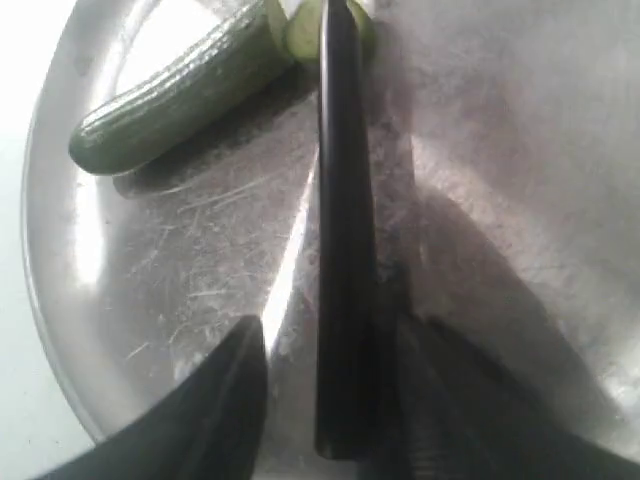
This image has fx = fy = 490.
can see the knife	Y
